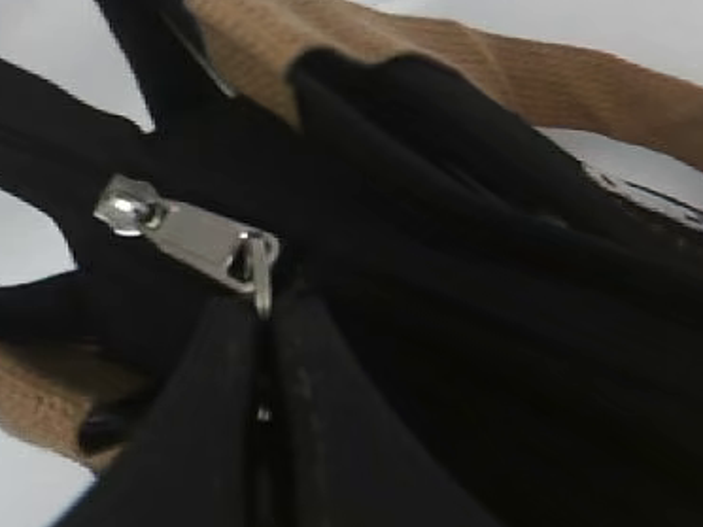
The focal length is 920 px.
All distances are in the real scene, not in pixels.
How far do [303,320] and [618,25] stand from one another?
25.3 centimetres

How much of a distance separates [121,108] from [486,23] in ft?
0.483

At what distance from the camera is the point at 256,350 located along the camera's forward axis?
0.104m

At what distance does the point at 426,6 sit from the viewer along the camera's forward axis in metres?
0.344

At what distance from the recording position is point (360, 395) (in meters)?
0.094

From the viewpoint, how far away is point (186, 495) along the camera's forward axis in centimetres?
7.7

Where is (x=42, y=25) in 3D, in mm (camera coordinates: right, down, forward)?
(-132, -102, 383)

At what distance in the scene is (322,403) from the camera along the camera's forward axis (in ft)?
0.302

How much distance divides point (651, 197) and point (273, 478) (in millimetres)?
222

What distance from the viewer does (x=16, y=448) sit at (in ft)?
1.151

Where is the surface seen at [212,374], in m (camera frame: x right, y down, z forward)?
(-0.014, 0.011, 0.096)

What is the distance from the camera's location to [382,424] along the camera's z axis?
90 mm

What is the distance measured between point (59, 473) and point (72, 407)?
0.211m

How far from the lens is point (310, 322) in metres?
0.110

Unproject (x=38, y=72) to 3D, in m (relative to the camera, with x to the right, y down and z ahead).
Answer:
(-0.132, -0.080, 0.379)

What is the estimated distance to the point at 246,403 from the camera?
9.2 cm
